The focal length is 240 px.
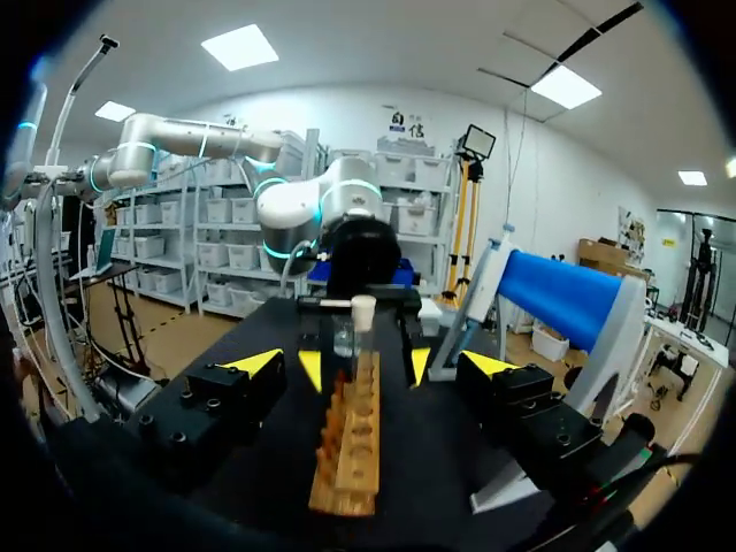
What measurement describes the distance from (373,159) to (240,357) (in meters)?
1.778

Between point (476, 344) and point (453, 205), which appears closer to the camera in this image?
point (476, 344)

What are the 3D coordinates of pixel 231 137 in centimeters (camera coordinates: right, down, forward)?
(-38.0, -35.4, 50.1)

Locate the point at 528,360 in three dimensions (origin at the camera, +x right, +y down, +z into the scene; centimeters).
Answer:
(141.5, 83.3, 176.6)

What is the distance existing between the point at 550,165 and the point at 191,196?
4253 millimetres

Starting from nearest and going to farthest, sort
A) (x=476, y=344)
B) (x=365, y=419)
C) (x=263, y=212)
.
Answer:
1. (x=365, y=419)
2. (x=263, y=212)
3. (x=476, y=344)

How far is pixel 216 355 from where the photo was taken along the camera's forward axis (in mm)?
409

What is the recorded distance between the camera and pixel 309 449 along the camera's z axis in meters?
0.245

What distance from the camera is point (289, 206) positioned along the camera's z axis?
0.342 meters

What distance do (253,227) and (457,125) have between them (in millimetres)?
2295

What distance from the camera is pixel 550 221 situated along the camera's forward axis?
235.1cm

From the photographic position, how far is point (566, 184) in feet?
7.394

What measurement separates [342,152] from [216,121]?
2007mm

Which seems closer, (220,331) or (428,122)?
(220,331)

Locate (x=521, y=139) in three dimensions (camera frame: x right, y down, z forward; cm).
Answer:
(176.0, -153.3, 217.9)

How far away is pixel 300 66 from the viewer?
172.3 centimetres

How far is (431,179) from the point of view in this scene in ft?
5.960

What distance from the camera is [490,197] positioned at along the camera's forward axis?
2323mm

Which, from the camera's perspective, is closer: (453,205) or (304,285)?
(453,205)

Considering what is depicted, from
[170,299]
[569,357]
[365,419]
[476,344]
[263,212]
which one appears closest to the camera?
[365,419]

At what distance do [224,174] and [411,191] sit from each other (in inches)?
68.80

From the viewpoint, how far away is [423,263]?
2.430 m

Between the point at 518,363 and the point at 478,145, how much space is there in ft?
5.975
